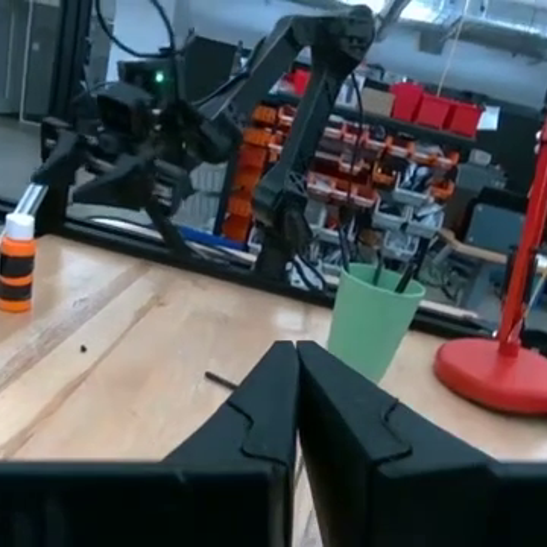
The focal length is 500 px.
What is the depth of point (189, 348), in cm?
53.4
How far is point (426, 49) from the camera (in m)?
4.54
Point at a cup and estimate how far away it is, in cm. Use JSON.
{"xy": [373, 313], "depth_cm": 48.2}
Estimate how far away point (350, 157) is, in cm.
225.0
